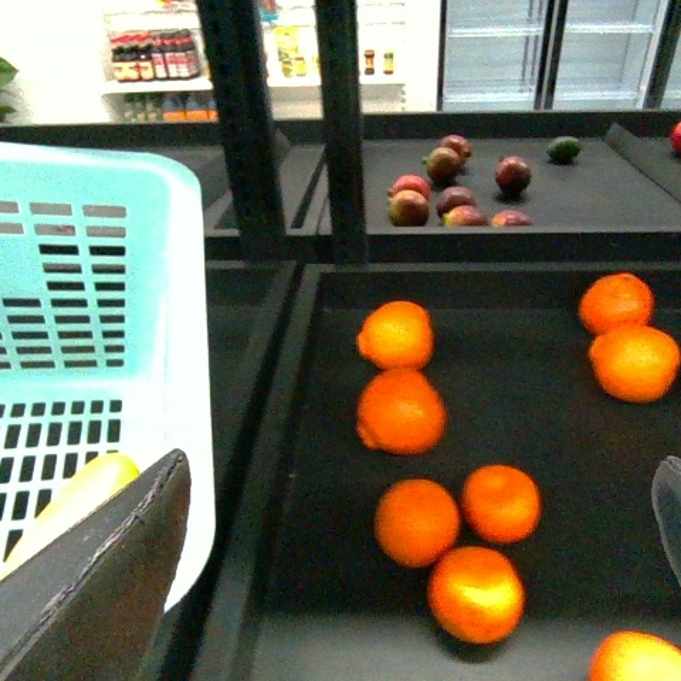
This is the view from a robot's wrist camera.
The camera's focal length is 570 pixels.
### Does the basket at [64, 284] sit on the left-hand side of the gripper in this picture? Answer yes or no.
yes

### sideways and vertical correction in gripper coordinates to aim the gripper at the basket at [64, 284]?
left 9.0 inches / down 3.6 inches

